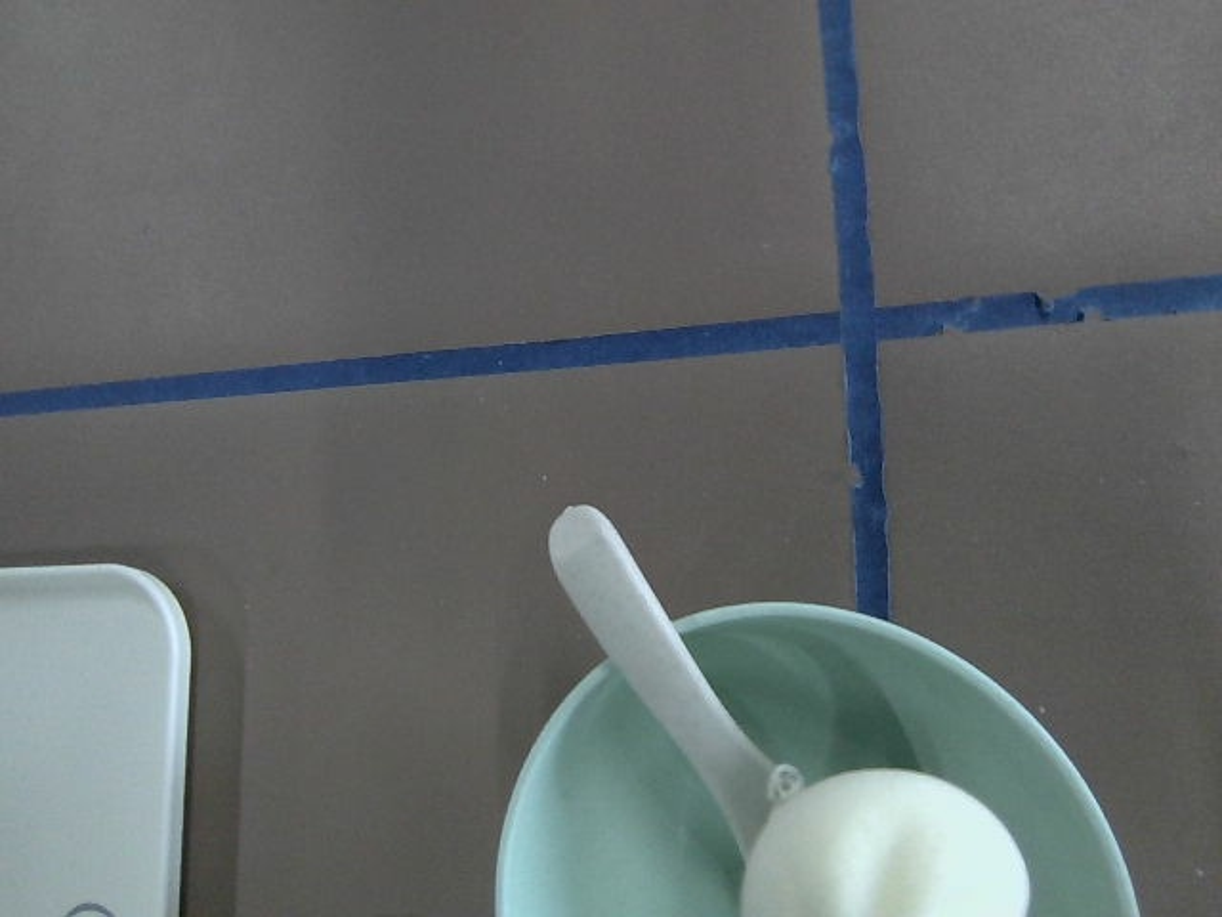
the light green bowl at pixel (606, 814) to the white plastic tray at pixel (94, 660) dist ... 20.8 centimetres.
